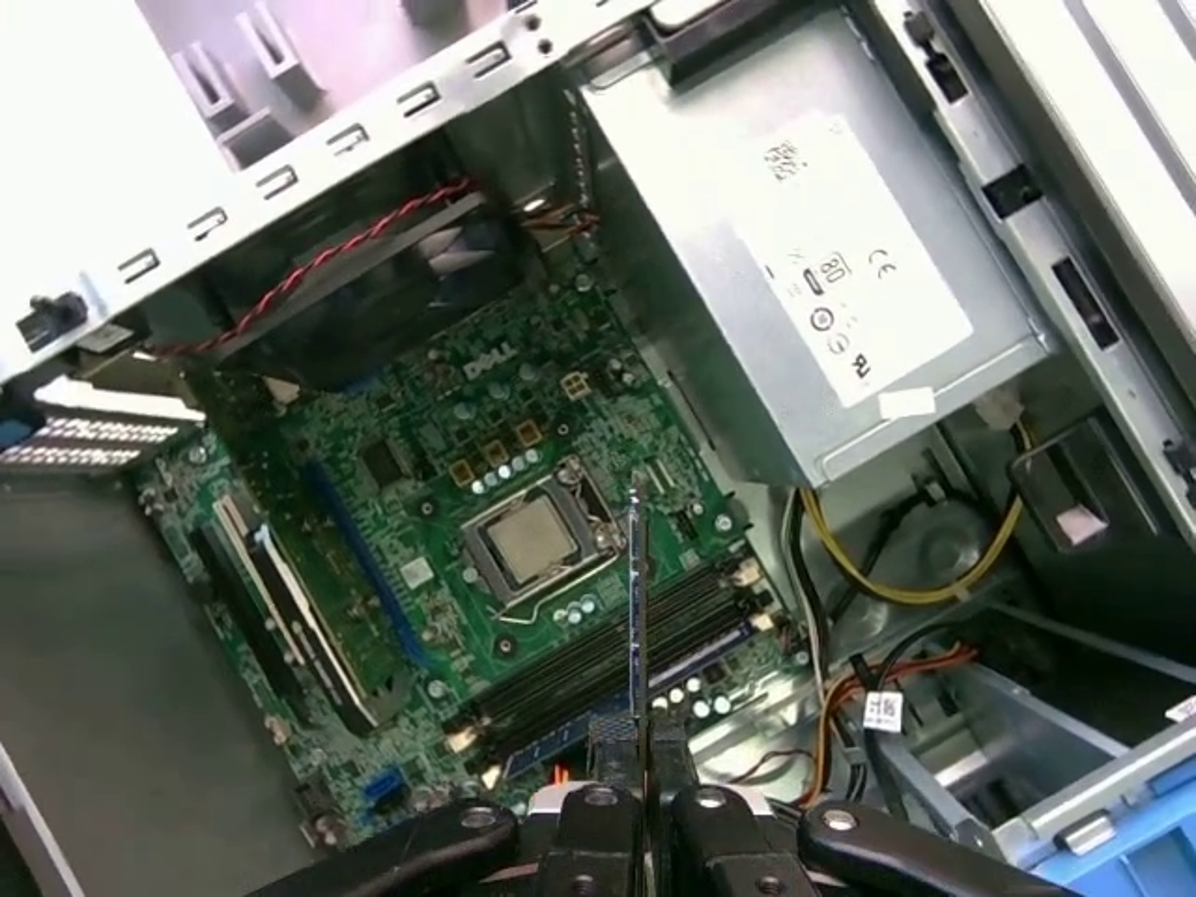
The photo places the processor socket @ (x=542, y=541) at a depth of 34 cm.
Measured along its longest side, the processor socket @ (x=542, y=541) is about 7 cm.
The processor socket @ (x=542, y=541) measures 5 cm across.
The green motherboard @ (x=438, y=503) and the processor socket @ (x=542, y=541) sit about 5 cm from each other.
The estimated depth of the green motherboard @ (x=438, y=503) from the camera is 35 cm.
